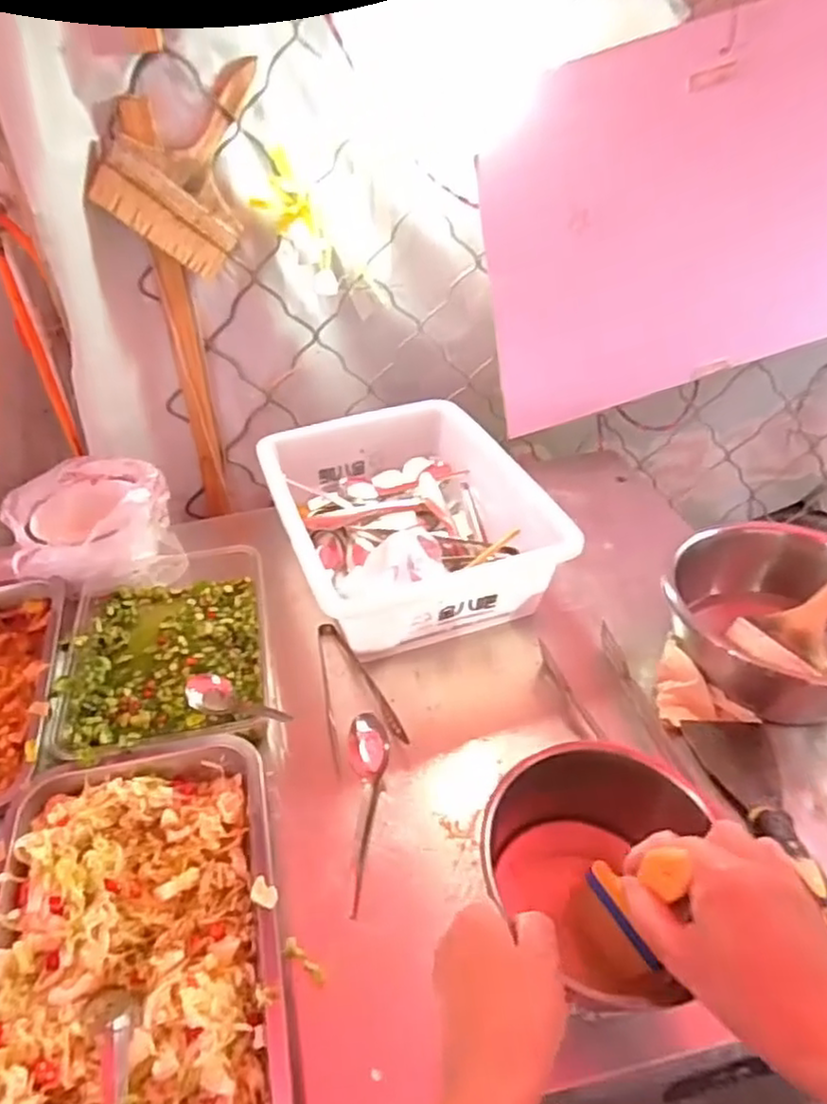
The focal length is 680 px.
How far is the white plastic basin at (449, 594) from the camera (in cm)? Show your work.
Edge pixels: (309, 590), (572, 518)
Physical size across the view ≈ 32.9 cm
Apparent size = √((572 − 309)² + (590 − 518)²) = 273 px
Distance from the camera = focal length × physical size / apparent size = 680 × 32.9 / 273 = 81.9 cm
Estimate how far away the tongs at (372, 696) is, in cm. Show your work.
Edge pixels: (321, 624), (339, 776)
Physical size across the view ≈ 15.5 cm
Apparent size = √((339 − 321)² + (776 − 624)²) = 153 px
Distance from the camera = focal length × physical size / apparent size = 680 × 15.5 / 153 = 68.9 cm
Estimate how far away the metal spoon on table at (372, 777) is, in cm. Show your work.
Edge pixels: (356, 715), (356, 917)
Physical size across the view ≈ 17.2 cm
Apparent size = 917 − 715 = 202 px
Distance from the camera = focal length × physical size / apparent size = 680 × 17.2 / 202 = 57.9 cm
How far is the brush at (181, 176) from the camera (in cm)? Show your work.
Edge pixels: (221, 69), (221, 270)
Physical size across the view ≈ 23.8 cm
Apparent size = 270 − 69 = 201 px
Distance from the camera = focal length × physical size / apparent size = 680 × 23.8 / 201 = 80.5 cm
